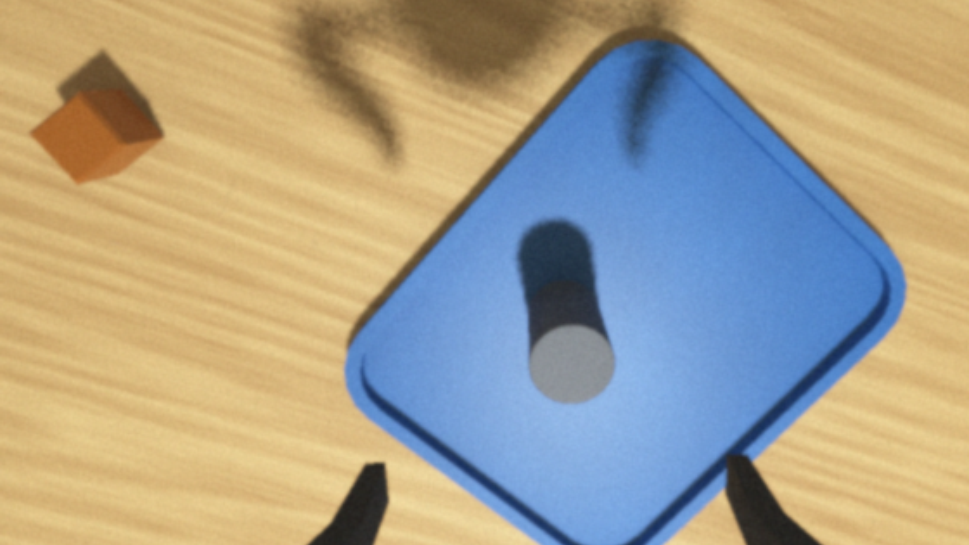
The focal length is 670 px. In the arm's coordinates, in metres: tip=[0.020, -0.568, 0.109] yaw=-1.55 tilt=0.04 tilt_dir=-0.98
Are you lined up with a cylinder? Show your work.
Cylinder: at (568, 343)
Going straight down, the gripper lands at: (547, 356)
Error right in the picture ≈ 0.008 m
Error up in the picture ≈ 0.005 m
Picture right, in the arm's axes = (cos(yaw), sin(yaw)) = (cos(-1.55), sin(-1.55)) = (0.021, -1.000)
Picture up, in the arm's axes = (-sin(yaw), cos(yaw)) = (1.000, 0.021)
Move = error right × picture right + error up × picture up = 0.008 × (0.021, -1.000) + 0.005 × (1.000, 0.021) = (0.005, -0.008) m
New position = tip + move = (0.020, -0.568) + (0.005, -0.008) = (0.025, -0.576) m
Distance to move = √(0.005² + (-0.008)²) = 0.009 m
Lined up (within 0.02 m)? 0.009 < 0.02, so yes
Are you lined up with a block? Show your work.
Block: at (96, 135)
Going straight down, the gripper lands at: (547, 356)
Error right in the picture ≈ -0.168 m
Error up in the picture ≈ 0.084 m
Picture right, in the arm's axes = (cos(yaw), sin(yaw)) = (cos(-1.55), sin(-1.55)) = (0.021, -1.000)
Picture up, in the arm's axes = (-sin(yaw), cos(yaw)) = (1.000, 0.021)
Move = error right × picture right + error up × picture up = -0.168 × (0.021, -1.000) + 0.084 × (1.000, 0.021) = (0.080, 0.170) m
New position = tip + move = (0.020, -0.568) + (0.080, 0.170) = (0.100, -0.398) m
Distance to move = √(0.080² + 0.170²) = 0.188 m
Lined up (within 0.02 m)? 0.188 ≥ 0.02, so no
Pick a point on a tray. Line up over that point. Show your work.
Tray: at (677, 288)
Going straight down, the gripper lands at: (547, 356)
Error right in the picture ≈ 0.061 m
Error up in the picture ≈ 0.007 m
Picture right, in the arm's axes = (cos(yaw), sin(yaw)) = (cos(-1.55), sin(-1.55)) = (0.021, -1.000)
Picture up, in the arm's axes = (-sin(yaw), cos(yaw)) = (1.000, 0.021)
Move = error right × picture right + error up × picture up = 0.061 × (0.021, -1.000) + 0.007 × (1.000, 0.021) = (0.008, -0.061) m
New position = tip + move = (0.020, -0.568) + (0.008, -0.061) = (0.028, -0.629) m
Distance to move = √(0.008² + (-0.061)²) = 0.062 m
Already lined up (within 0.02 m)? 0.062 ≥ 0.02, so no
